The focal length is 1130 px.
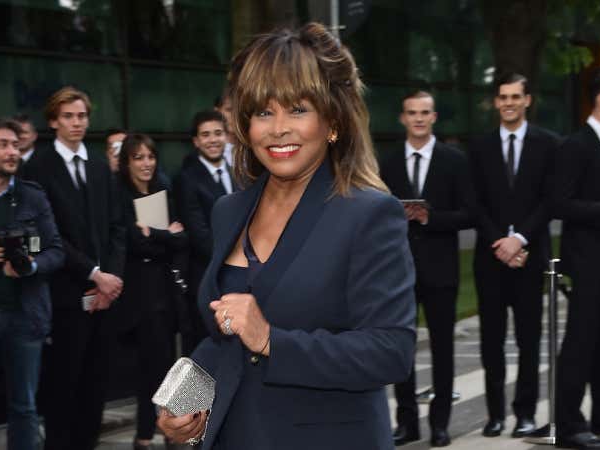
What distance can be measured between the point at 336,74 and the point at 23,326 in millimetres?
3748

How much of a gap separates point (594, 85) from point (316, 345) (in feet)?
16.3

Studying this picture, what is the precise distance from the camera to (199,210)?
738cm

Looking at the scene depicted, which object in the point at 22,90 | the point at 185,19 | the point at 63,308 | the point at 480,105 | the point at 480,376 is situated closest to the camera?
the point at 63,308

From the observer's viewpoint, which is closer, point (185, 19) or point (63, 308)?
point (63, 308)

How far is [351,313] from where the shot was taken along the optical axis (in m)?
2.61

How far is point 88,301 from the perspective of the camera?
6.62 metres

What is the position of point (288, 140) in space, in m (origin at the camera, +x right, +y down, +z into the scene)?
(-0.03, -0.20, 2.72)

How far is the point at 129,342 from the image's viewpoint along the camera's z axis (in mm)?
7097

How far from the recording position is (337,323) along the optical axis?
8.66 ft

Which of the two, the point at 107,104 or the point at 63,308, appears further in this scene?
the point at 107,104

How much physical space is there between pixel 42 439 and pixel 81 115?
2.07m

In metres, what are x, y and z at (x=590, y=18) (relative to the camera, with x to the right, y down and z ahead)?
(4.88, -3.47, 18.99)

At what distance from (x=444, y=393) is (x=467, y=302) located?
716 centimetres

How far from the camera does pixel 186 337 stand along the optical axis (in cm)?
723

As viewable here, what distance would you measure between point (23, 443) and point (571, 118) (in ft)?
82.5

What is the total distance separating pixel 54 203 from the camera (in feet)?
21.8

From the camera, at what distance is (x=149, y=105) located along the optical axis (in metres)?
16.5

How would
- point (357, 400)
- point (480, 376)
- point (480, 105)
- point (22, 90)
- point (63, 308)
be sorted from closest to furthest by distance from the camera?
point (357, 400) < point (63, 308) < point (480, 376) < point (22, 90) < point (480, 105)

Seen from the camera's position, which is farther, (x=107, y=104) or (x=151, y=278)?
(x=107, y=104)

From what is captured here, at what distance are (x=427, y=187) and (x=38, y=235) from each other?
252cm

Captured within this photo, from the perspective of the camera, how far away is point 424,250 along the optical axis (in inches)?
283

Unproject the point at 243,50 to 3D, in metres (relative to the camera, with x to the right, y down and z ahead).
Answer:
(-0.14, -0.43, 2.75)
